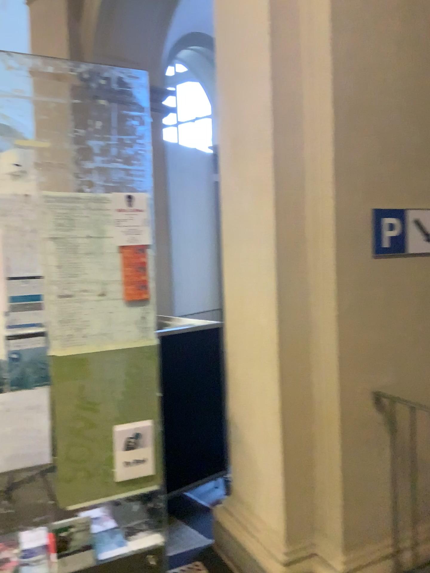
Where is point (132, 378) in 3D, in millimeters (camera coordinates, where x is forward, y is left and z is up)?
(1971, 339, -406)

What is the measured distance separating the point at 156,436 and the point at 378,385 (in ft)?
3.38

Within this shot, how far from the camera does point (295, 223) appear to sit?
2164mm

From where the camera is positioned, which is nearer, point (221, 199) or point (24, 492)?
point (221, 199)

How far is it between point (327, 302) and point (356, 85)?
3.18 ft

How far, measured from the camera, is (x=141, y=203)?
1.92 metres

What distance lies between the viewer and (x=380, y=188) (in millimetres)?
2164

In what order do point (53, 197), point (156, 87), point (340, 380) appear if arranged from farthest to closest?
point (156, 87) > point (340, 380) > point (53, 197)

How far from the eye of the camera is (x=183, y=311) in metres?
4.03

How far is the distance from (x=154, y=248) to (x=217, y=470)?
74.6 inches

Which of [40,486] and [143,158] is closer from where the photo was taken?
[143,158]

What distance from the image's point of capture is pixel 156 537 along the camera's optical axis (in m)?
2.12

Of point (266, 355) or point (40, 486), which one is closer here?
point (266, 355)

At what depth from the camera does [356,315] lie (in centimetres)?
212

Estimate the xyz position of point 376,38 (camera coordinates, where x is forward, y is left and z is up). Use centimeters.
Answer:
(213, -73, 108)

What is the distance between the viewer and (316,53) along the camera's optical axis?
2111mm

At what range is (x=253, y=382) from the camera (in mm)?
2434

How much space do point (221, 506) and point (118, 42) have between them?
12.1 feet

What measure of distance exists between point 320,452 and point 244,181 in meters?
1.35

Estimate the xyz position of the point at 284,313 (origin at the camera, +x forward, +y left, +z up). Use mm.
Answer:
(2172, -321, -151)

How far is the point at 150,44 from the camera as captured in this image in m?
4.26

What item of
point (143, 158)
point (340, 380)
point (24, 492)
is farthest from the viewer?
point (24, 492)

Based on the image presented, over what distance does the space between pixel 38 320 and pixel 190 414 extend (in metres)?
1.51
